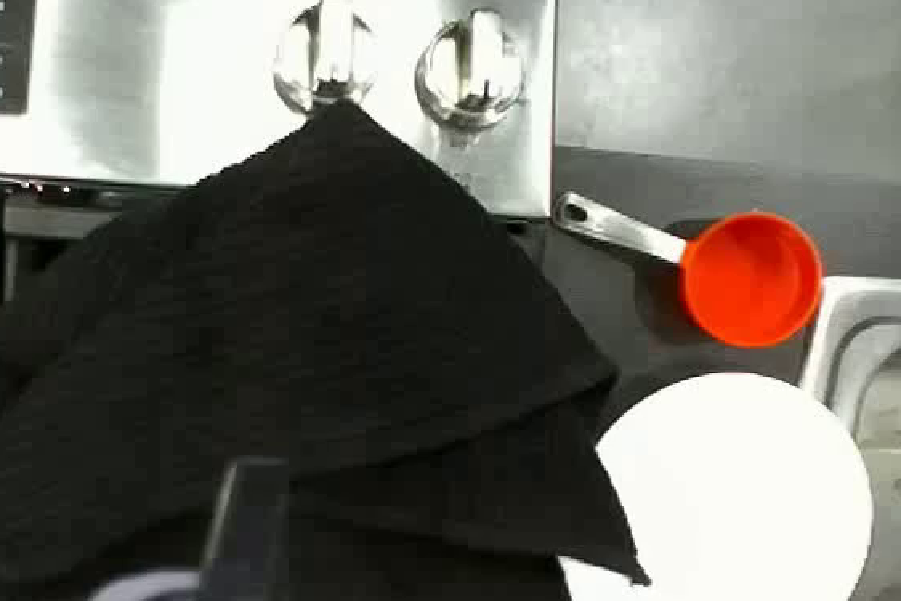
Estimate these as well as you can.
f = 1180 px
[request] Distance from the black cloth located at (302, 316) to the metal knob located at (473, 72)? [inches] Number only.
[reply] 5.7
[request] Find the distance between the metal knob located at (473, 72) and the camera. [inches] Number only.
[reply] 21.6
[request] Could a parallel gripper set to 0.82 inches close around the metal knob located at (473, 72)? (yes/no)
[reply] No
